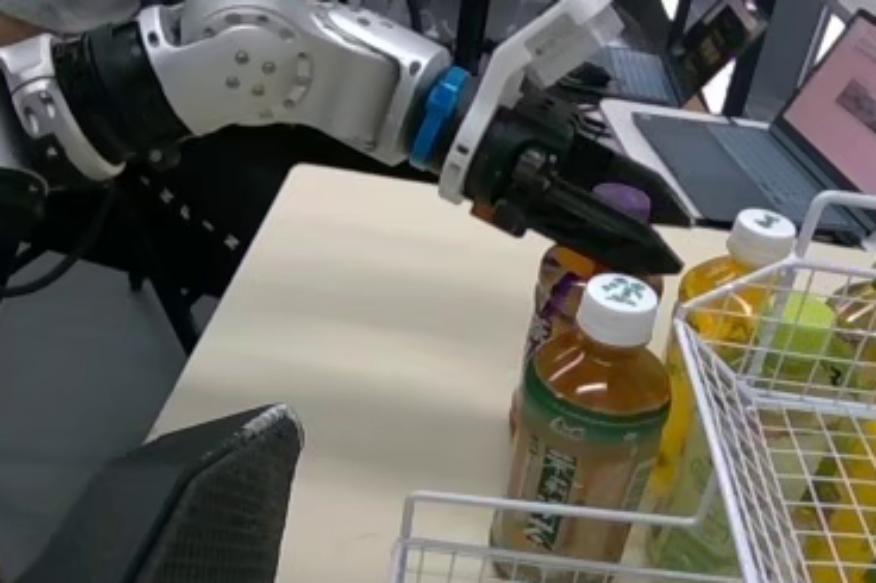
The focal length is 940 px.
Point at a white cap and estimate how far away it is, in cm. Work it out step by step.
Location: (617, 317)
Edges: (611, 343), (624, 278)
Size in pixels = sqrt((624 - 611)^2 + (343 - 278)^2) = 66 px
Real size ≈ 2.7 cm
Depth = focal length * real size / size in pixels = 940 * 2.7 / 66 = 38.5 cm
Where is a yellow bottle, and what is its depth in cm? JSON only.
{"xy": [760, 241], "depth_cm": 42.3}
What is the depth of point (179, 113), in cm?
40.6
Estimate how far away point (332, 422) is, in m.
0.482
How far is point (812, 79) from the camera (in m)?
1.352
